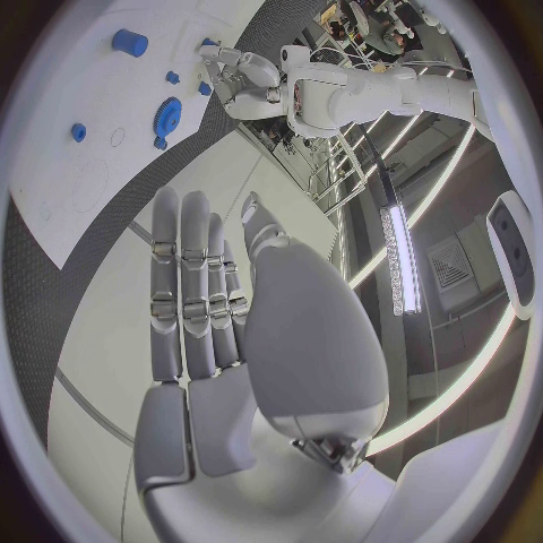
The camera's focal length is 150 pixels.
in the picture how much farther away the point at (x=329, y=235) is than the point at (x=165, y=121)
Give it in meters. Just the number.
Answer: 1.20
Which of the two, the point at (x=281, y=196) or the point at (x=363, y=226), is further from the camera?
Answer: point at (x=363, y=226)
Give me the depth of the point at (x=224, y=152). Give it in meters. Just the number.
Answer: 1.06
